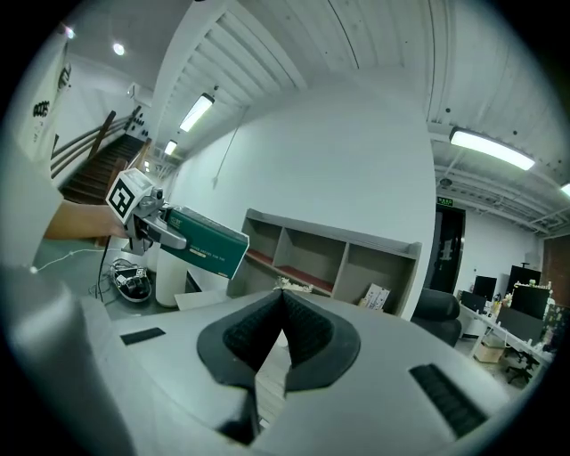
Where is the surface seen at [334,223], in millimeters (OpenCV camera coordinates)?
(257, -10, 682)

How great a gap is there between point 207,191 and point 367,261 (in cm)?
196.4

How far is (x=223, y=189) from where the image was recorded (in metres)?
1.414

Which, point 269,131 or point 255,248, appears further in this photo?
point 269,131

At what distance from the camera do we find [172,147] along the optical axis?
2566mm

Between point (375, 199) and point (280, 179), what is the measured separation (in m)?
0.640

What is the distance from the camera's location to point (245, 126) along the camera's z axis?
1511mm

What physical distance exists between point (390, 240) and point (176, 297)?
1162 millimetres

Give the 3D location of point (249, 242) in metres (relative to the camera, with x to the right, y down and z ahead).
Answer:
(-0.252, 0.119, 0.930)

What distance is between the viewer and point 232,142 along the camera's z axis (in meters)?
1.587

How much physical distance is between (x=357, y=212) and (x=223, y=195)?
52.51 inches

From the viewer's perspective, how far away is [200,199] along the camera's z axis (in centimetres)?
178.0

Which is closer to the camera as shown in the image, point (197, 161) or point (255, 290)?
point (255, 290)

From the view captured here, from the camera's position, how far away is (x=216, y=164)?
171.6 cm

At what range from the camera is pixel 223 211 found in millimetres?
1315

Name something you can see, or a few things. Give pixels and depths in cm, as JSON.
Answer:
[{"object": "shelf", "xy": [329, 259], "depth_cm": 65.6}, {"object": "pack", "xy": [200, 246], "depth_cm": 21.9}]

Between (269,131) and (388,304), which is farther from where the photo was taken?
(269,131)

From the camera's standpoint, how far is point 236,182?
128.9cm
